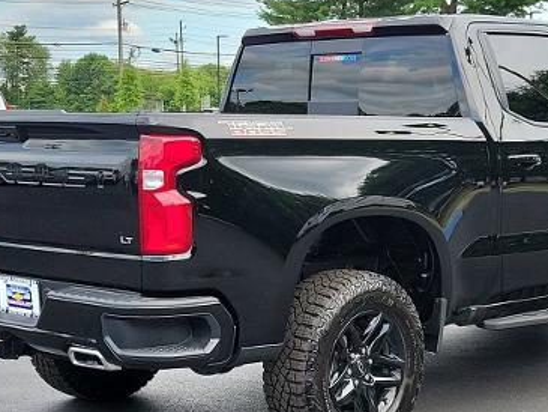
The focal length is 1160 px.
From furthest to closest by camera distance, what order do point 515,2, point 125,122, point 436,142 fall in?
point 515,2 → point 436,142 → point 125,122

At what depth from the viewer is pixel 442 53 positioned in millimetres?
5731

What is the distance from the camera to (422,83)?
228 inches

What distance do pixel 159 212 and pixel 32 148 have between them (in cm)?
74

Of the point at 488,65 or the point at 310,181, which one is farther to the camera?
the point at 488,65

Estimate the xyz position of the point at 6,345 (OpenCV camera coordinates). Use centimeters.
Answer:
(-113, 59, 498)

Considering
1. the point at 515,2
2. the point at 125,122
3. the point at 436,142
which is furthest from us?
the point at 515,2

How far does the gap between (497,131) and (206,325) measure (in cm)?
195

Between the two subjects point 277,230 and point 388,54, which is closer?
point 277,230

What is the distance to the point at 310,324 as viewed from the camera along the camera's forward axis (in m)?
4.78

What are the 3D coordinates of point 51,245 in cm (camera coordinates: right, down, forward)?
(-90, 16, 476)

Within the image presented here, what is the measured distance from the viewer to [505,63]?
592 cm

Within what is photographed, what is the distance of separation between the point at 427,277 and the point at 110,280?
67.3 inches

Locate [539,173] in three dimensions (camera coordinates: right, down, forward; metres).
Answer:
(1.34, -0.16, 5.81)

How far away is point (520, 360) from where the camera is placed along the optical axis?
704 centimetres

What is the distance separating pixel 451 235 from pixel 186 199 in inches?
59.8

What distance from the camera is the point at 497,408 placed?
587 cm

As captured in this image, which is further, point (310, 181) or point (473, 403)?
point (473, 403)

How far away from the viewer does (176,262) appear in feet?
14.5

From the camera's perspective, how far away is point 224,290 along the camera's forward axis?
15.0 feet

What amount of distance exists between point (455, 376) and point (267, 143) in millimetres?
2571

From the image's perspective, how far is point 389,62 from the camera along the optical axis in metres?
5.91

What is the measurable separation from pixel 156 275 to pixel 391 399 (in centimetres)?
137
